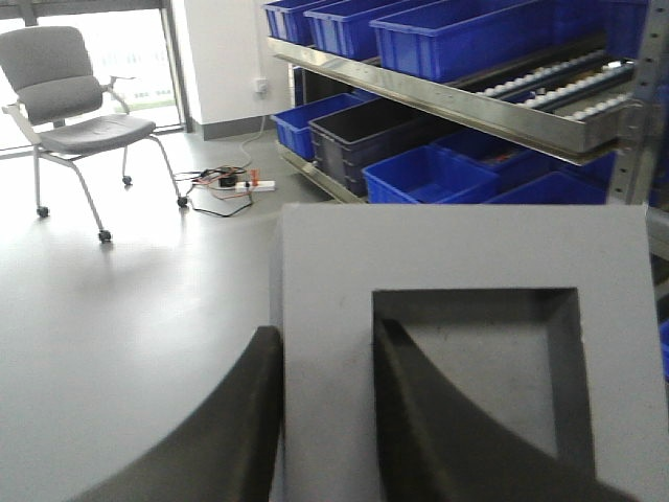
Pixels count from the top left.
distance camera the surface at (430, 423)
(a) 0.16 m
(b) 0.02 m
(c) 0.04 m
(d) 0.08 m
d

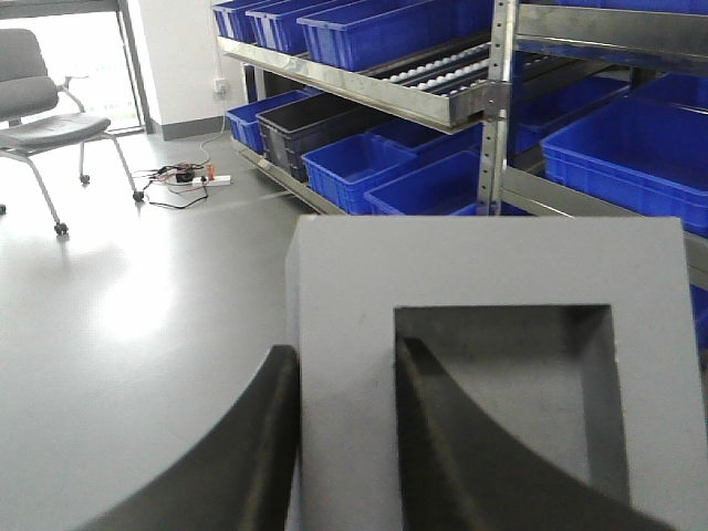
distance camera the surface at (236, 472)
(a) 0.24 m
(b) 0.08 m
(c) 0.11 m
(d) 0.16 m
b

